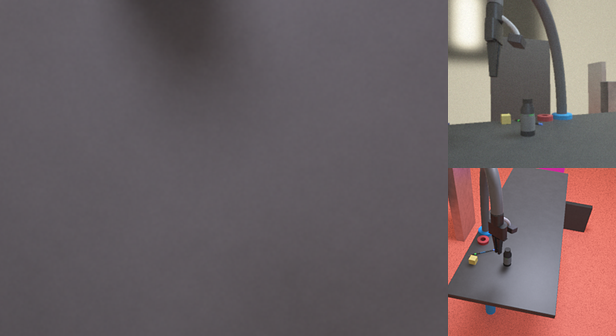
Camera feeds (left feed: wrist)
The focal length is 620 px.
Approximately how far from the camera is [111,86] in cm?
25.7

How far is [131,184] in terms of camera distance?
0.270m

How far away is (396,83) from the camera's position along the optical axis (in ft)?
0.853

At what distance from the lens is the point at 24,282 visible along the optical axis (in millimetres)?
281
